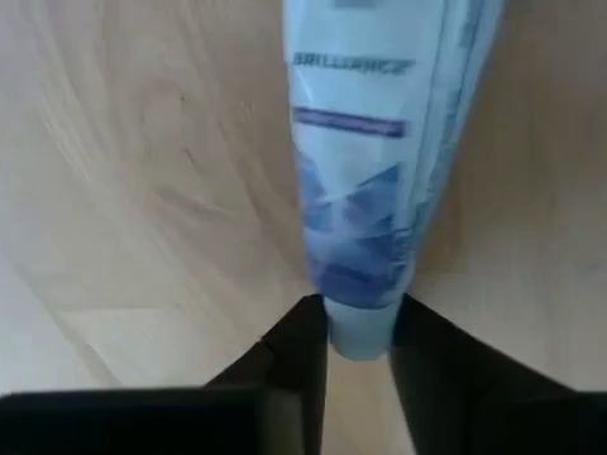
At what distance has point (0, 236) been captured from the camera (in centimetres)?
12.2

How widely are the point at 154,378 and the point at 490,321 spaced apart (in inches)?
4.54

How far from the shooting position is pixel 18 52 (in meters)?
0.085

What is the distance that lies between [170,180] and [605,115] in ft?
0.278

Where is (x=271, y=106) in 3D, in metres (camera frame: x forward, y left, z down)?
(0.078, 0.006, -0.023)

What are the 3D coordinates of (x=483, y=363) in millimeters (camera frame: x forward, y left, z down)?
(65, -29, 22)

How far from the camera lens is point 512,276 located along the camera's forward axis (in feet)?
0.281

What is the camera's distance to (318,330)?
8.1cm

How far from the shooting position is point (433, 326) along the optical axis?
8.0 cm

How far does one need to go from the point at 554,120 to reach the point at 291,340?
2.33 inches

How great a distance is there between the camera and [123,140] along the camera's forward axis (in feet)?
0.299

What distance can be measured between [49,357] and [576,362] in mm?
174

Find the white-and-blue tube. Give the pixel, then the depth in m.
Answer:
(372, 164), 0.061 m

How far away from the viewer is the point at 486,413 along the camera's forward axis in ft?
0.177

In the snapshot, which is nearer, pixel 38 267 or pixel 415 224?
pixel 415 224

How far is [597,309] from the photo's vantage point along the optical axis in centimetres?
8.5

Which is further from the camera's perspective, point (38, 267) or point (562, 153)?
point (38, 267)

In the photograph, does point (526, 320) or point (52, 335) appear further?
point (52, 335)
